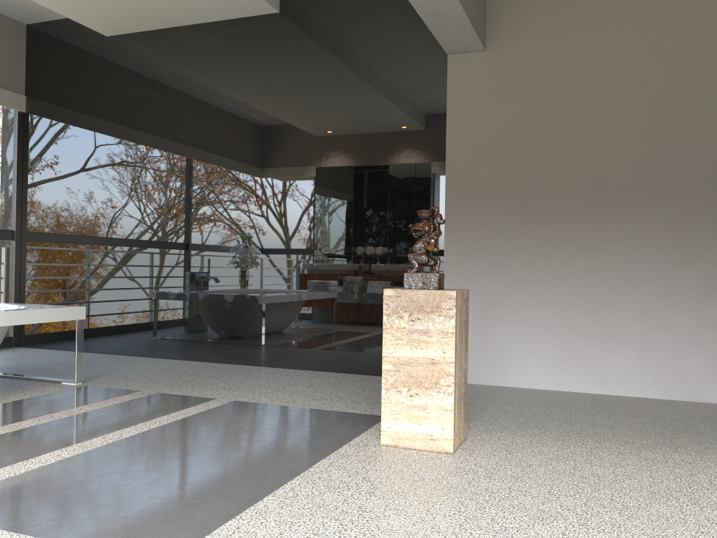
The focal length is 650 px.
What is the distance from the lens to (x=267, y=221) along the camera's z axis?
5108mm

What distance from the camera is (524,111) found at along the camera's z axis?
4414mm

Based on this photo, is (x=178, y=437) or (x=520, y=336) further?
(x=520, y=336)

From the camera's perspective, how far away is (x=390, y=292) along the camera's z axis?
9.43ft

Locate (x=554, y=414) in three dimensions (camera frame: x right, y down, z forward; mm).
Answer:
(1082, 803, 3596)

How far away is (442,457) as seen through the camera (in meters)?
2.72

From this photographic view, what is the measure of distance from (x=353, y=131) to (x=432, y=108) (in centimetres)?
61

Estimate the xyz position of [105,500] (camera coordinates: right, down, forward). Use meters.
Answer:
(-0.83, 0.77, 2.15)

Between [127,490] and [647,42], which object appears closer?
[127,490]

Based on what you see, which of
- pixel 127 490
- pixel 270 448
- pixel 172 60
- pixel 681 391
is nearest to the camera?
pixel 127 490

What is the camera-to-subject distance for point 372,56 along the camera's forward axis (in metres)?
4.80

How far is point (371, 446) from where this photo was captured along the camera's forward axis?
2881 mm

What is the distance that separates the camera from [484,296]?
14.8 feet

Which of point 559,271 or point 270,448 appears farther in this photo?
point 559,271

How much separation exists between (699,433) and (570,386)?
1109mm

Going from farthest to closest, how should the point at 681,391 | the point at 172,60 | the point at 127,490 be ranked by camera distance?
1. the point at 172,60
2. the point at 681,391
3. the point at 127,490

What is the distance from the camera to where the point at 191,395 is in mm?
3930

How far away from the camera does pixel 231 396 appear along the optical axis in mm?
3930

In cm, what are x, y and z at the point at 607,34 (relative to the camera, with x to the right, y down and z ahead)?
(162, -152, 423)

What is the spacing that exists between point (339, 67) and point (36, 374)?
312 cm

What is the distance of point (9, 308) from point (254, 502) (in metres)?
2.92

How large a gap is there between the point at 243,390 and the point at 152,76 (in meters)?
2.95

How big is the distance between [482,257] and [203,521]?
2972 mm
